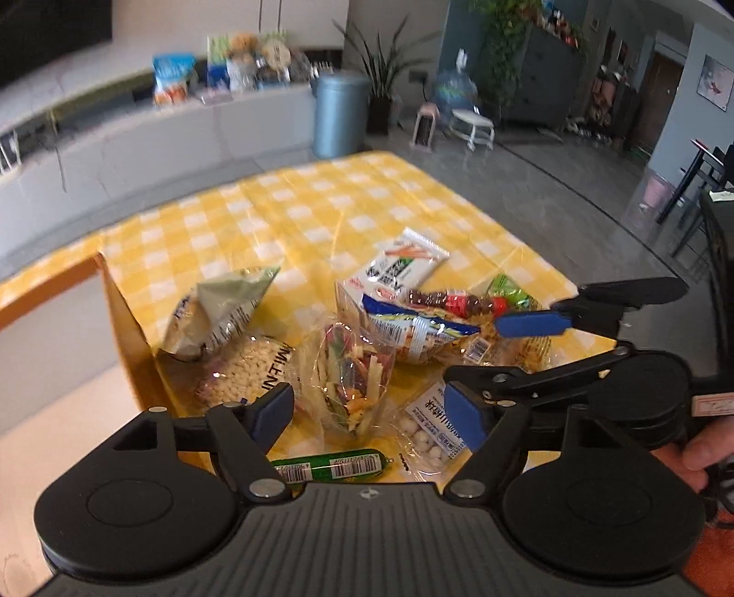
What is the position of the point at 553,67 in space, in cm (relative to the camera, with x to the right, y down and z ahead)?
(148.2, -189.8, 191.8)

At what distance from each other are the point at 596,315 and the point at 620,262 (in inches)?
55.81

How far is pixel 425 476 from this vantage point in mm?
233

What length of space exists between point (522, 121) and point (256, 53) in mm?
2006

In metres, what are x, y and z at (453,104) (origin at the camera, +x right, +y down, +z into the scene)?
(0.544, -1.265, 1.835)

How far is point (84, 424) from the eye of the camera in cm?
19.6

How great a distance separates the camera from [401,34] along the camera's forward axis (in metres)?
1.538

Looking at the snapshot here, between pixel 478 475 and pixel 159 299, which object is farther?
pixel 159 299

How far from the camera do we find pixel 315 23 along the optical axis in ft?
4.163

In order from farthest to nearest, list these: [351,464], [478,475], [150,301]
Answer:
1. [150,301]
2. [351,464]
3. [478,475]

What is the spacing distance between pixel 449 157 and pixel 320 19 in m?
1.006

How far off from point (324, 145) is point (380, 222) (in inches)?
47.03

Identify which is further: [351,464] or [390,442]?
[390,442]

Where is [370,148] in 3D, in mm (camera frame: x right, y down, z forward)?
(20, -763, 1539)

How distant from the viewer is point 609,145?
9.867ft

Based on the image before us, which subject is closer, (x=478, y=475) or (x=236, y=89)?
(x=478, y=475)

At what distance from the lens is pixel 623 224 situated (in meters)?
1.500

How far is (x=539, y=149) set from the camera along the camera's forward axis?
6.781 ft

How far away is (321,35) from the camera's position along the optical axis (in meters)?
1.341

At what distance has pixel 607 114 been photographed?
116.66 inches

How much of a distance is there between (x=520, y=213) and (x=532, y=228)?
0.356ft

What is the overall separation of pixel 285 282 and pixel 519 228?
1167mm

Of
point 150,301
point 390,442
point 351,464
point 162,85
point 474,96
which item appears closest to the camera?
point 351,464
